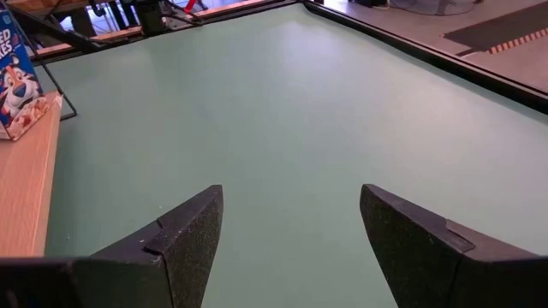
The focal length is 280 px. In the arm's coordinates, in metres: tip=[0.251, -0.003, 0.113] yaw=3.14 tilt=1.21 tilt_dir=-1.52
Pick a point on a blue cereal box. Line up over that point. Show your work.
Blue cereal box: pixel (23, 102)
Where the gripper would land: below the picture
Error right in the picture ≈ -0.310 m
Error up in the picture ≈ 0.215 m
Picture right, in the arm's axes = (cos(yaw), sin(yaw)) = (cos(3.14), sin(3.14)) = (-1.000, 0.002)
Picture up, in the arm's axes = (-sin(yaw), cos(yaw)) = (-0.002, -1.000)
Move = error right × picture right + error up × picture up = -0.310 × (-1.000, 0.002) + 0.215 × (-0.002, -1.000) = (0.310, -0.216) m
New position = tip + move = (0.251, -0.003) + (0.310, -0.216) = (0.561, -0.219) m
Distance to move = √(0.310² + (-0.216)²) = 0.378 m
Lined up to begin with (within 0.02 m)? 0.378 ≥ 0.02, so no
